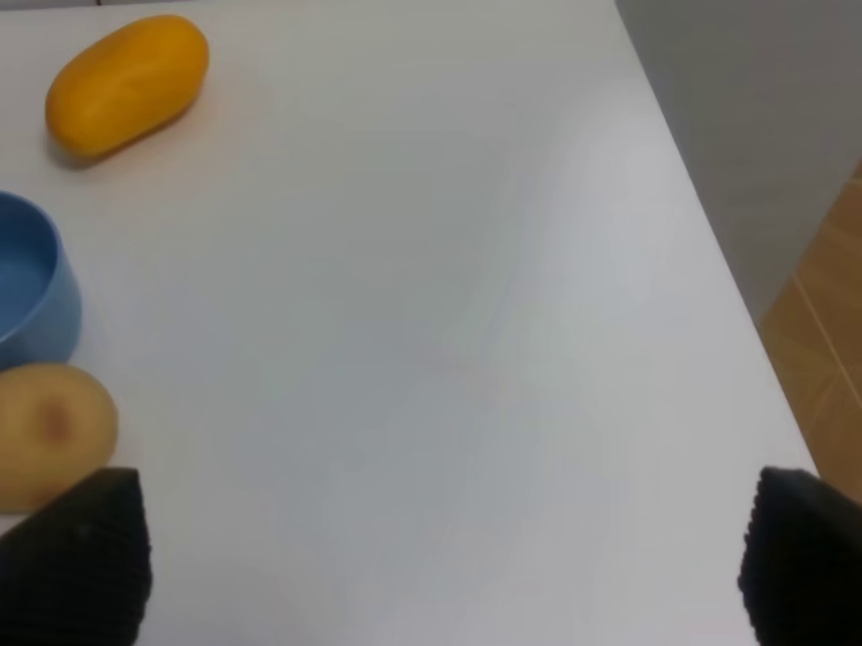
The approach depth from the fingertips to the potato seen at <51, 428> is about 20.8 cm.
The side offset from the fingertips to the potato seen at <51, 428> works out to 16.4 cm left.
